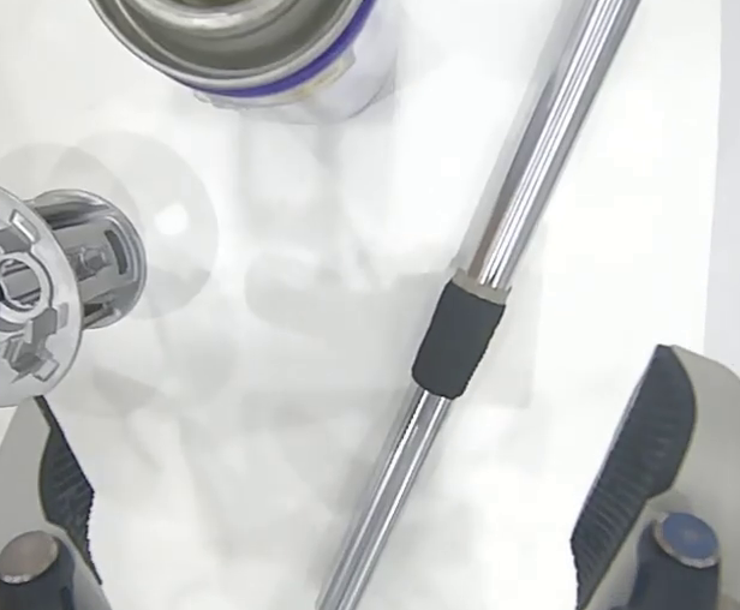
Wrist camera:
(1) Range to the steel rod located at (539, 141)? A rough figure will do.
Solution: 17 cm
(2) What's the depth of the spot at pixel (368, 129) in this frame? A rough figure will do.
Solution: 18 cm
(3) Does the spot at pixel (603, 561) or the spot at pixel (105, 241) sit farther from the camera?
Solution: the spot at pixel (105, 241)
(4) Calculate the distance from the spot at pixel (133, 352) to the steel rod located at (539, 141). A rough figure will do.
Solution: 15 cm
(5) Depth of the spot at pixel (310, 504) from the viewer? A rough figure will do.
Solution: 22 cm
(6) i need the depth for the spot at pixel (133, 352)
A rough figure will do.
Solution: 21 cm
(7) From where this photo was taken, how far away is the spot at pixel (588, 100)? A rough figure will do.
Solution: 16 cm
